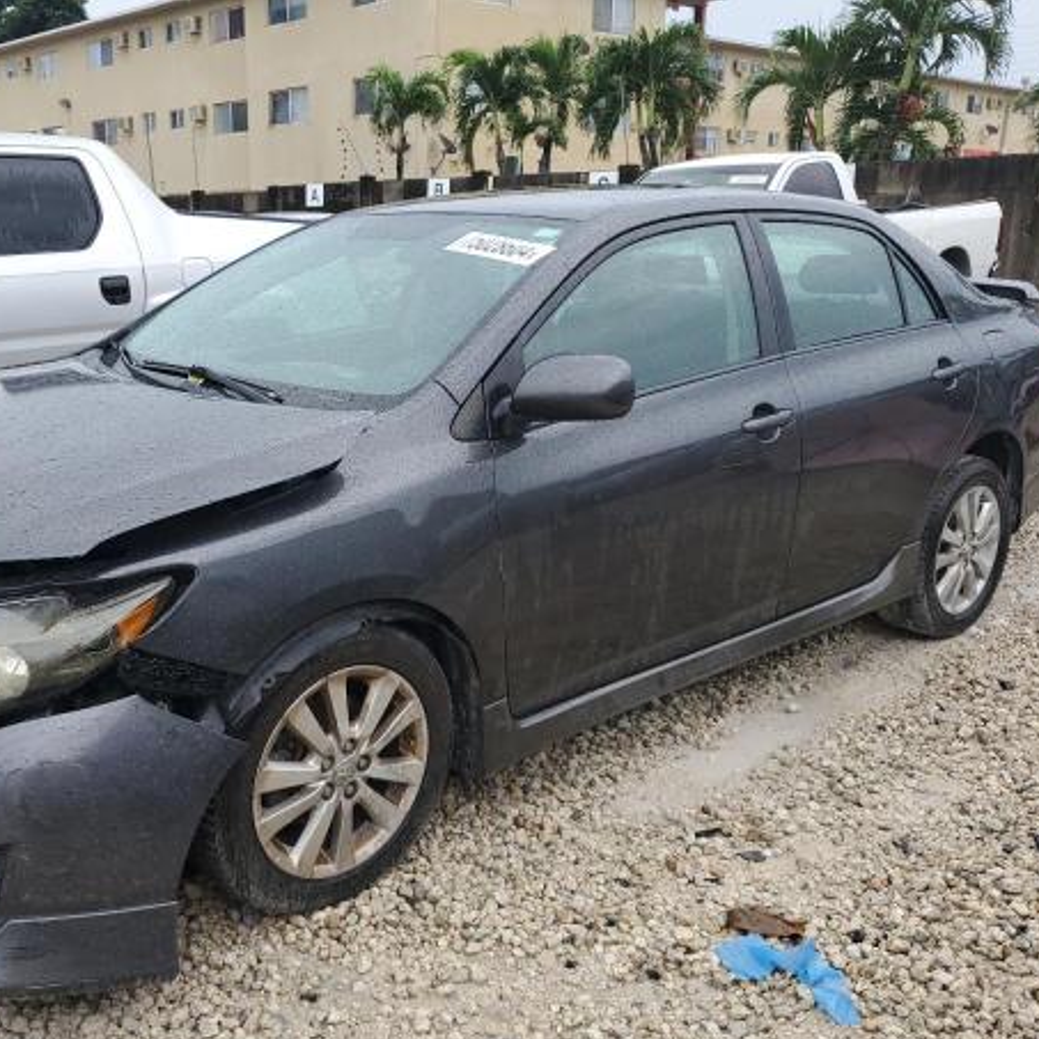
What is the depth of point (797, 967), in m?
2.770
